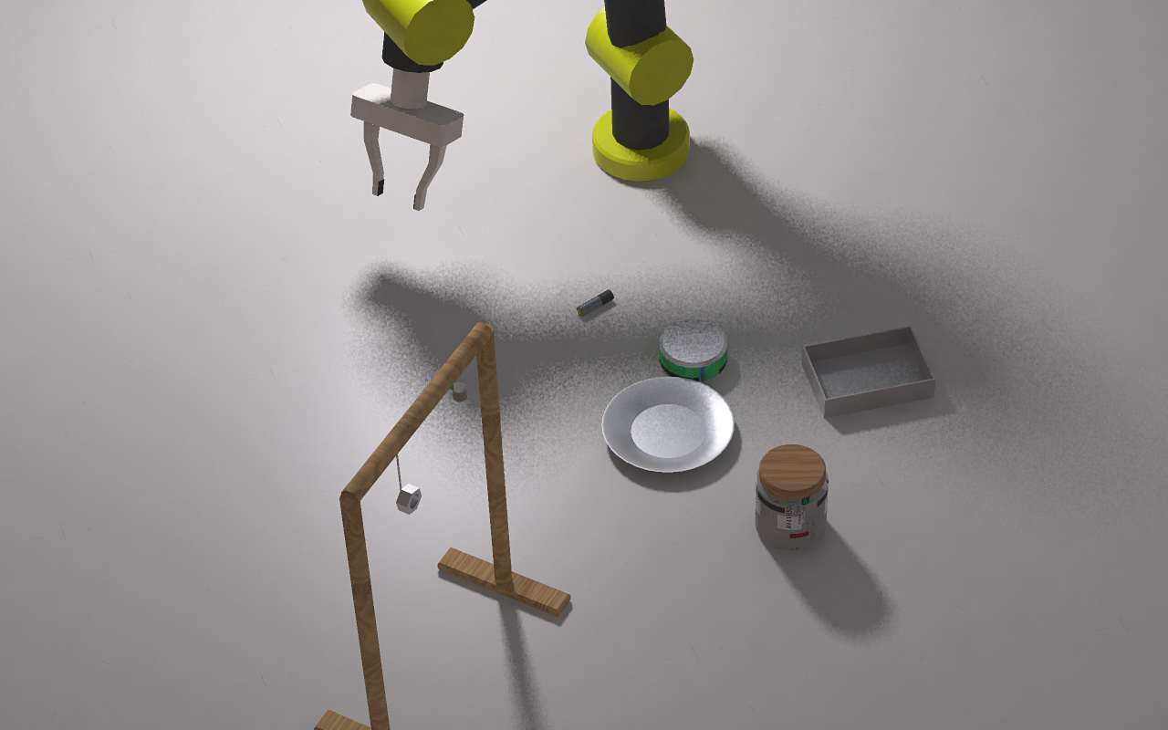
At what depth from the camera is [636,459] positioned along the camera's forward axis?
331.9cm

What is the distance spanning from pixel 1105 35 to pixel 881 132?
38.4cm

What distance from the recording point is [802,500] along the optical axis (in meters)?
3.167

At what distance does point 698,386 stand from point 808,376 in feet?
0.455

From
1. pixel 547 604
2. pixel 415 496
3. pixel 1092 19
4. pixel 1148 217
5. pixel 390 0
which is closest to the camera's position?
pixel 415 496

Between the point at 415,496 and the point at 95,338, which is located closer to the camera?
the point at 415,496

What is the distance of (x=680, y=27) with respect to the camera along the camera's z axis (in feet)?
12.885

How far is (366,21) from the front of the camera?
12.992 ft

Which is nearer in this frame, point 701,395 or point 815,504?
point 815,504

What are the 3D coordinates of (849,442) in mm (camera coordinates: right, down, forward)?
(322, 93, 3348)

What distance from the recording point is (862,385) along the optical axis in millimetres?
3410

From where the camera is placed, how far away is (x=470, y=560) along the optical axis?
3.216 m

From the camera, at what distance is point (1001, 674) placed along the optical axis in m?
3.089

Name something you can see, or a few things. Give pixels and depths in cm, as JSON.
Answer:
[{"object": "battery", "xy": [595, 303], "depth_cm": 351.5}, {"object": "nut", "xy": [409, 499], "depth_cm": 284.9}]

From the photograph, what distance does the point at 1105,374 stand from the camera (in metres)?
3.415

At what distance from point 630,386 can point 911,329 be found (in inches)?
14.10

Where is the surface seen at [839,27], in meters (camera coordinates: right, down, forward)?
(0.362, -0.477, 3.916)

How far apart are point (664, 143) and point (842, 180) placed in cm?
24.2
